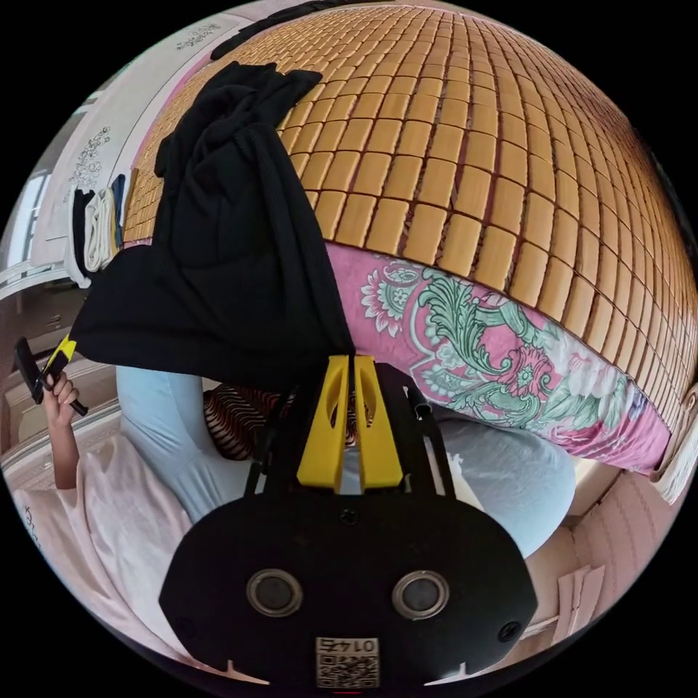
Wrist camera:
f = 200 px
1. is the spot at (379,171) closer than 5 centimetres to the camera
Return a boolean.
false
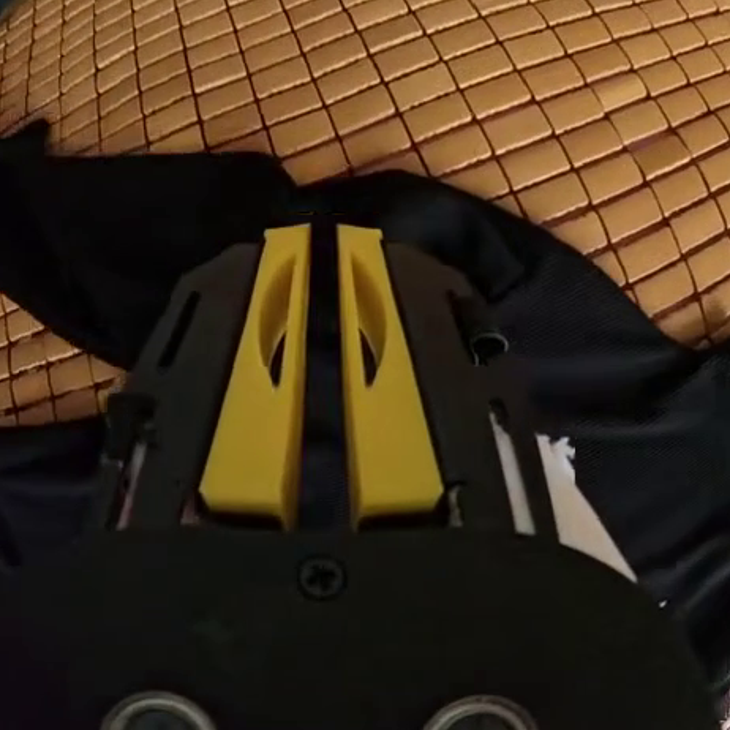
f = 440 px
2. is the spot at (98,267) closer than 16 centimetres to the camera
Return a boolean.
false
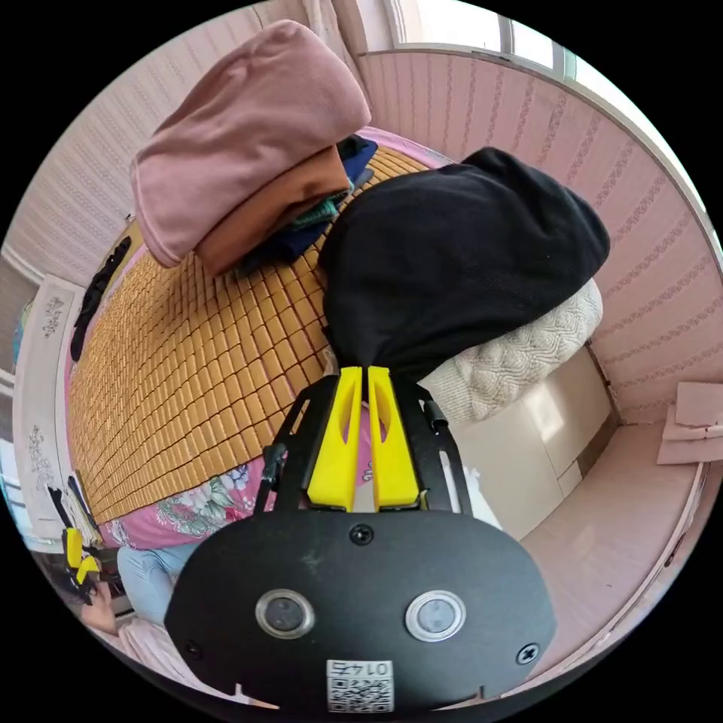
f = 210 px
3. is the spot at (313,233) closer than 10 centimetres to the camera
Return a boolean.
false
